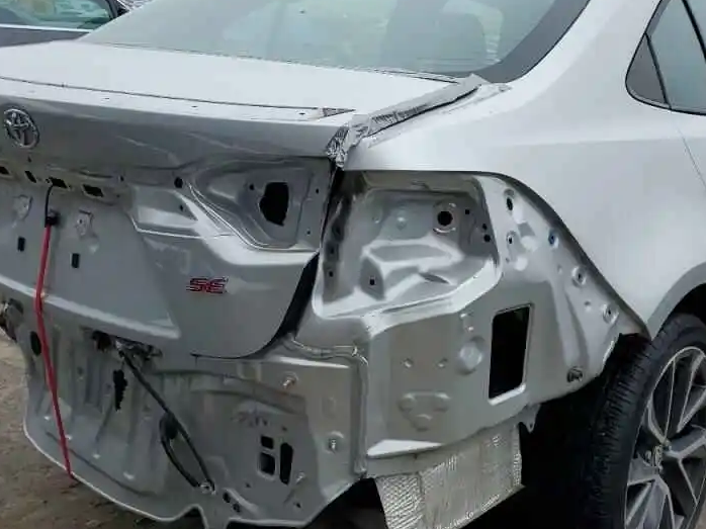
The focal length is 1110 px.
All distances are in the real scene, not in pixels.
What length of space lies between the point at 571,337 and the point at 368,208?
51 cm

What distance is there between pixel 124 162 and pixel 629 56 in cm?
122

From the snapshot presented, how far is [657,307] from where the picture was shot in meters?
2.42

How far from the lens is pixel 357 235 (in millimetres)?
2005

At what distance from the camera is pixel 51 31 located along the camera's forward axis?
6642 mm

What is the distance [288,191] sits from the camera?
2026mm

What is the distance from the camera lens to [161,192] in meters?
2.11

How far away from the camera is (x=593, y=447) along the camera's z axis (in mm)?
2423

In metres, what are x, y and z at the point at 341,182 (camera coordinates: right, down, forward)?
(-0.02, -0.15, 2.00)

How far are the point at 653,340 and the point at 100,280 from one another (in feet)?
4.01

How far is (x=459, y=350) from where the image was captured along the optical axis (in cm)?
199

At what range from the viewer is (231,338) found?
2056mm

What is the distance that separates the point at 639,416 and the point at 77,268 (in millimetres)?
1269

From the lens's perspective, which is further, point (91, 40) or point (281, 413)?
point (91, 40)

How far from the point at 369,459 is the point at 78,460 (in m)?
0.89

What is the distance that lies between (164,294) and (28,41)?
4.90 m

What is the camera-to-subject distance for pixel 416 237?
2016 mm

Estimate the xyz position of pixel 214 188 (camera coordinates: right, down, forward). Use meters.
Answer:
(-0.25, -0.14, 2.07)

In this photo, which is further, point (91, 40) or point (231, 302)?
point (91, 40)

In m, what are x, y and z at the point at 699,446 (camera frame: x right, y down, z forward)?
(0.91, 0.48, 2.85)
